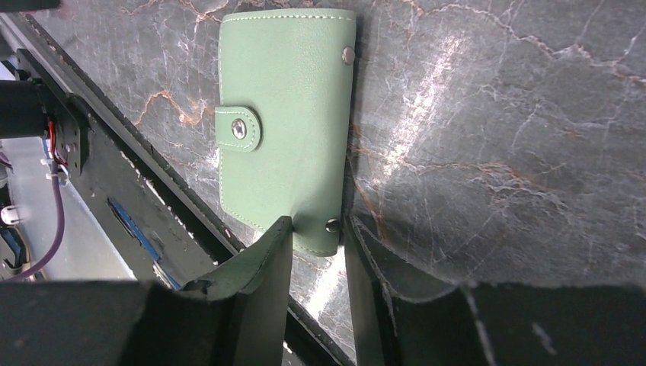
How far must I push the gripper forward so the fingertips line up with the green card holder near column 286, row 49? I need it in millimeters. 48
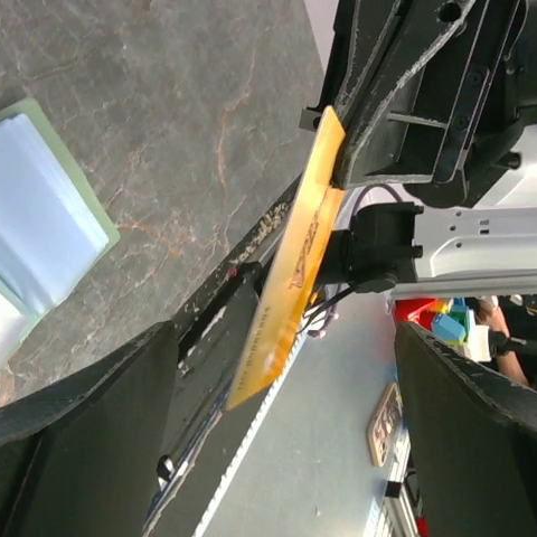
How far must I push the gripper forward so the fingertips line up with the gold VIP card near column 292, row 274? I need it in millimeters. 19
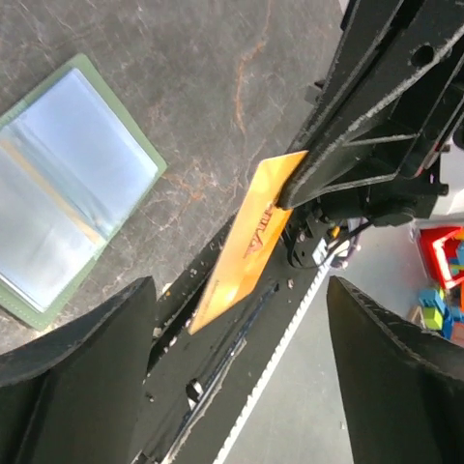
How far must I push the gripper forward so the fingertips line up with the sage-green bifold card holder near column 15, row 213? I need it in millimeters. 87
